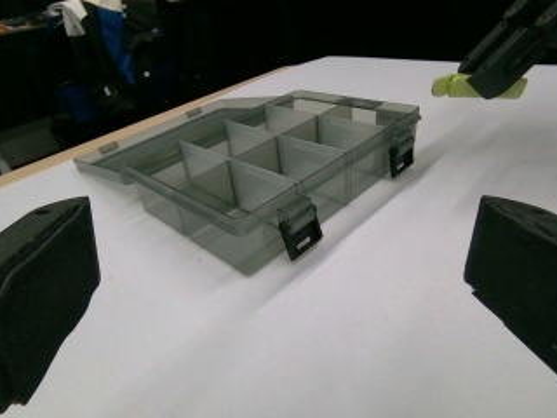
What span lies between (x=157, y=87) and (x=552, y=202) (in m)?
0.974

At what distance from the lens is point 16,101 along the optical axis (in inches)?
65.36

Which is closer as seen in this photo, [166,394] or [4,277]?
[4,277]

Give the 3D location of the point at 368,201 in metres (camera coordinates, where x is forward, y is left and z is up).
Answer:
(0.274, -0.063, 0.006)

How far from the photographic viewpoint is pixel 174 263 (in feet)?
0.764

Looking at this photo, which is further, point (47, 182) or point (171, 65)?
point (171, 65)

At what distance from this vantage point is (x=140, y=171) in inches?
10.27

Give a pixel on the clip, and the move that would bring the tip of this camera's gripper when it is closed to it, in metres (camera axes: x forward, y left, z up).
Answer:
[458, 84], offset (0.138, -0.113, 0.087)

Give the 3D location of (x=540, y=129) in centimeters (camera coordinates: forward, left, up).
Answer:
(35.3, -23.5, 7.2)

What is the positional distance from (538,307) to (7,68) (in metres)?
2.090

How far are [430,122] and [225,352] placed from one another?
320mm

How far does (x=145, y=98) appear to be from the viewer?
98.2 cm

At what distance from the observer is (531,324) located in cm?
7.5

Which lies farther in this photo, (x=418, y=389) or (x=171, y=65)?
(x=171, y=65)

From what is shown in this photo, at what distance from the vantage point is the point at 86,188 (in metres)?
0.334

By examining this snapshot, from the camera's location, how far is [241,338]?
18.0 cm

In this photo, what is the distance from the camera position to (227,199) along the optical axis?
278 mm
